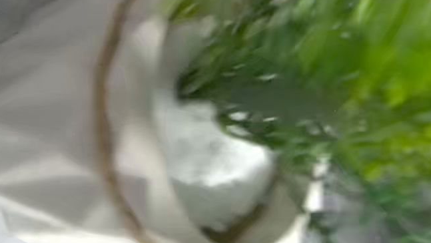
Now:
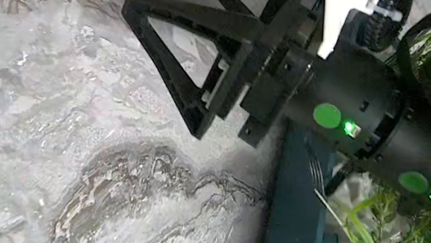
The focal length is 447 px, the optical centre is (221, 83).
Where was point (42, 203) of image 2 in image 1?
out of view
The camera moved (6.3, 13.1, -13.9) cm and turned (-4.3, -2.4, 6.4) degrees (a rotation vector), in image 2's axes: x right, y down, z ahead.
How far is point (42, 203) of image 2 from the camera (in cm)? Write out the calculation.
Same point in image 1: out of view, so can't triangulate
Estimated depth ≈ 27.0 cm
